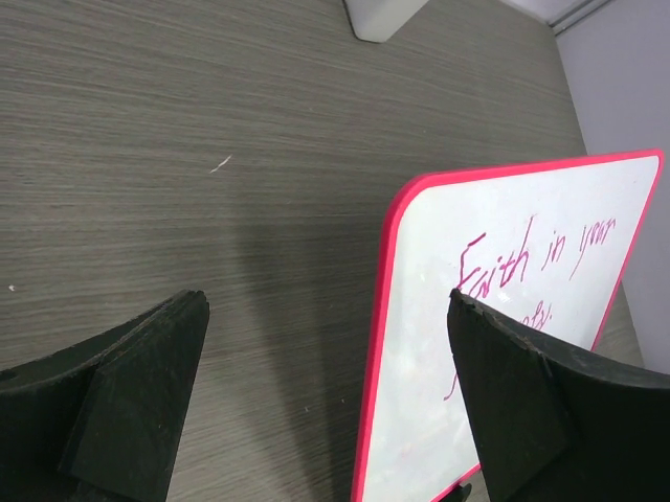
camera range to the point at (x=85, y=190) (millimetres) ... 262
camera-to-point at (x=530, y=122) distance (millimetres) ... 625
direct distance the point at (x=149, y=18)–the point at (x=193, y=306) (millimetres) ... 285
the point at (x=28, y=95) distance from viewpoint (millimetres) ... 256
